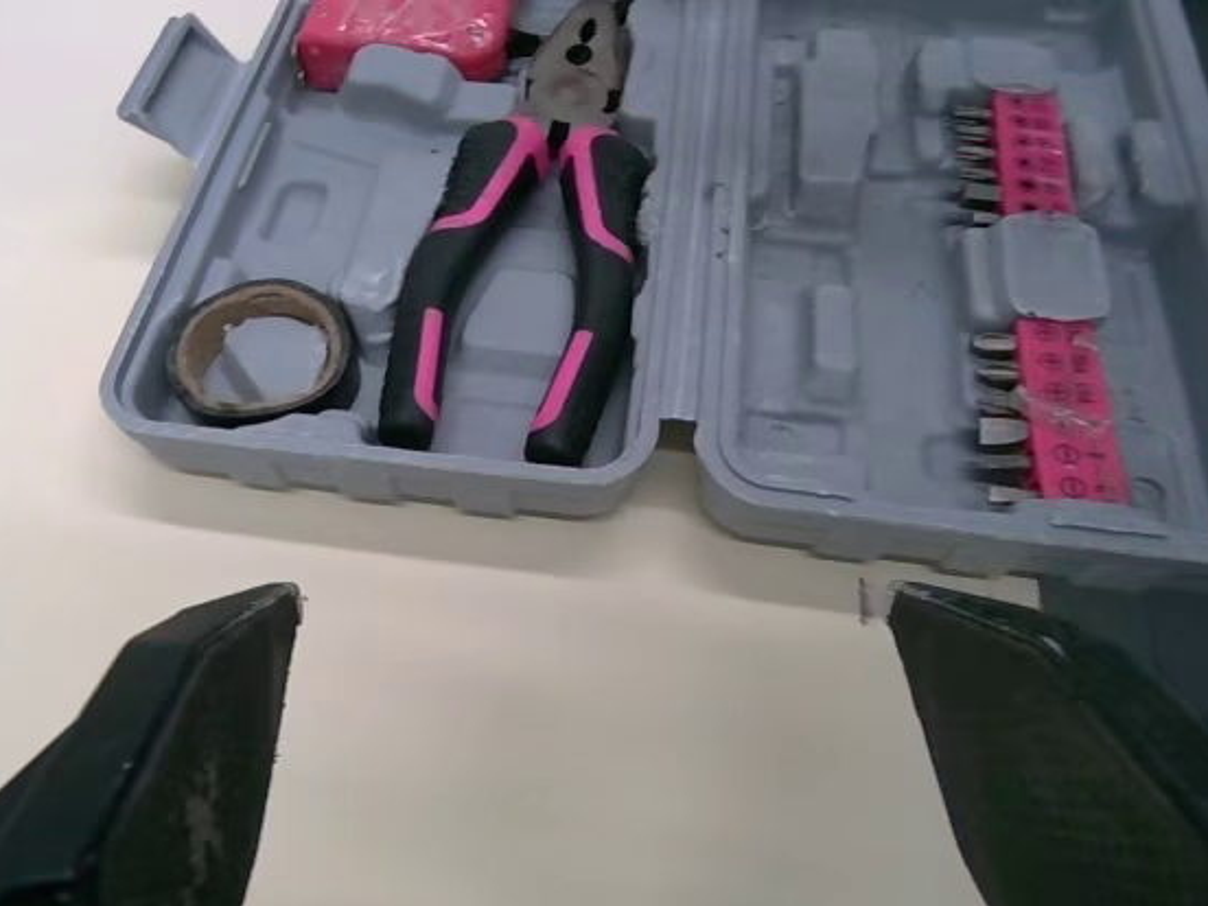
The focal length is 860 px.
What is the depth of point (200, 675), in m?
0.070
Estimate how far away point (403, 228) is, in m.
0.216
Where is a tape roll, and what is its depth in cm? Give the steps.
Position in the image: (252, 300)
Opposite edges: (166, 367), (354, 335)
Span in pixels = sqrt((354 - 166)^2 + (367 - 335)^2) = 191 px
Actual span: about 4.4 cm
Distance from the camera = focal length * actual span / span in pixels = 860 * 4.4 / 191 = 19.8 cm
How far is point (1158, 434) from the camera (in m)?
0.184
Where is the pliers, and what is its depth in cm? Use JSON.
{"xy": [559, 121], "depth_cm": 22.7}
